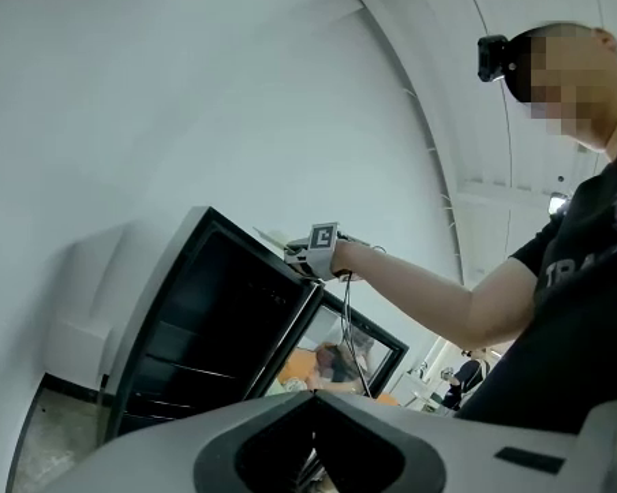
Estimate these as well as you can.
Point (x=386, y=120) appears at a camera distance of 144 centimetres.
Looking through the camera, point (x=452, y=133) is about 162 centimetres away.
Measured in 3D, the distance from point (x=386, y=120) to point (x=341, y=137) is 53 centimetres.
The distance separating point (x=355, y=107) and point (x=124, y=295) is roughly 162 centimetres.
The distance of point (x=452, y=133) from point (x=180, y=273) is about 231 centimetres.
